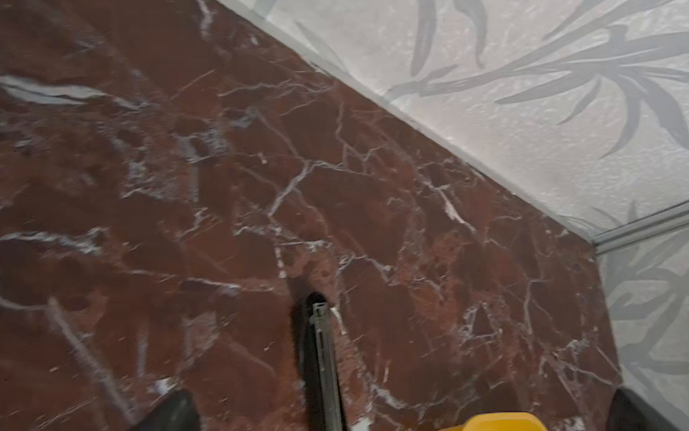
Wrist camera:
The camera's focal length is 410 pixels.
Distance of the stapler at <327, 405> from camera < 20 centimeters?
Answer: Nope.
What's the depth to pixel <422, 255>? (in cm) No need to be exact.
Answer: Maybe 51 centimeters.
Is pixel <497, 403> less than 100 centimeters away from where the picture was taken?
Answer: Yep.
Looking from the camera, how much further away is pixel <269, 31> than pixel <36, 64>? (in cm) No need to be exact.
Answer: Close to 15 centimeters.
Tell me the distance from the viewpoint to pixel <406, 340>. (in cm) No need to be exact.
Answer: Approximately 46 centimeters.
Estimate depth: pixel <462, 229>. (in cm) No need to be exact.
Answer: The camera is 58 centimeters from pixel <462, 229>.
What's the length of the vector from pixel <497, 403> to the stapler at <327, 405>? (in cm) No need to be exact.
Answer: They're about 25 centimeters apart.
